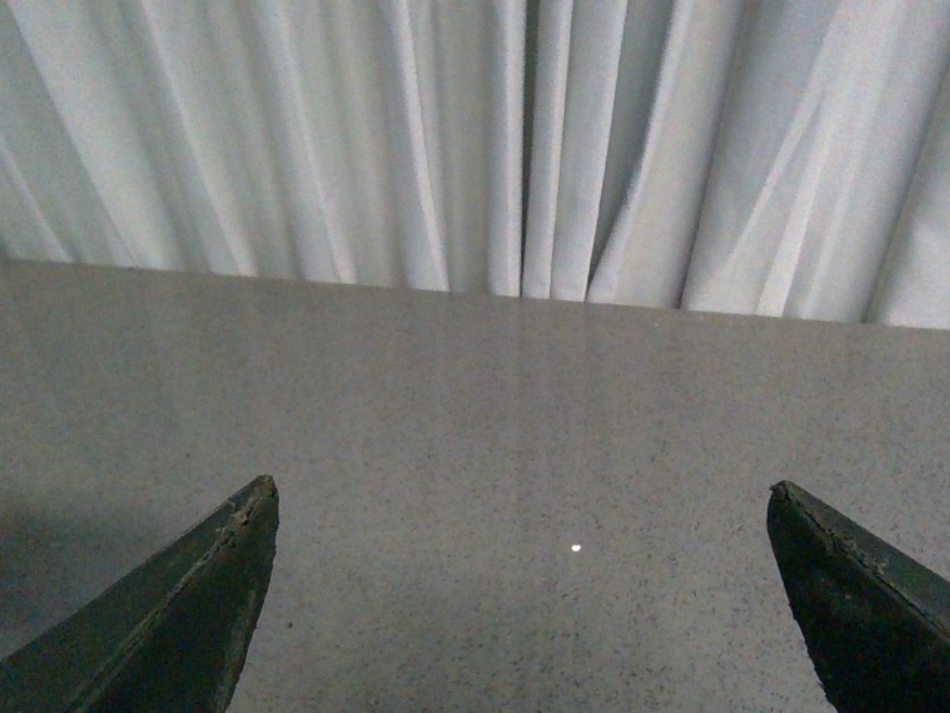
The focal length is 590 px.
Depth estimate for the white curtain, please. around 20.1 inches
